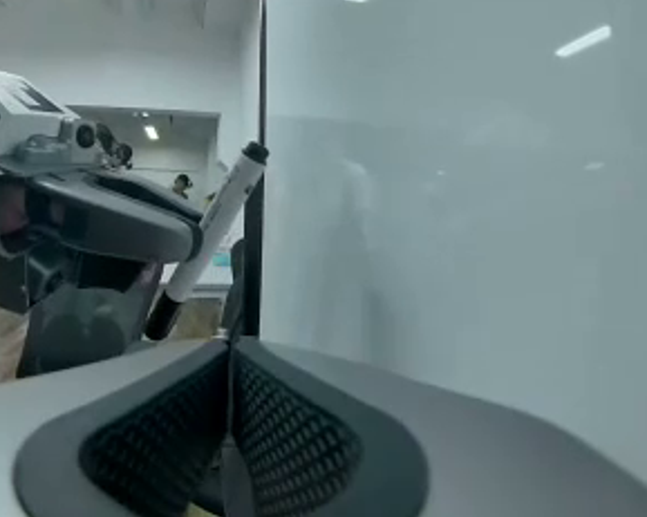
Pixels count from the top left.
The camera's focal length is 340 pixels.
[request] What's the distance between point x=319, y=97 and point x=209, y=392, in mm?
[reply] 190 mm
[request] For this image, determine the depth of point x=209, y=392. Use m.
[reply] 0.097 m
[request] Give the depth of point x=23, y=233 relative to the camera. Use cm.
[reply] 15.1 cm
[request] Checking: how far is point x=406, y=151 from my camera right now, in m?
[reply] 0.130 m
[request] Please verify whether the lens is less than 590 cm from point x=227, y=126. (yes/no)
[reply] Yes
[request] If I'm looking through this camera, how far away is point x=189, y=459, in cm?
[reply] 9.0 cm
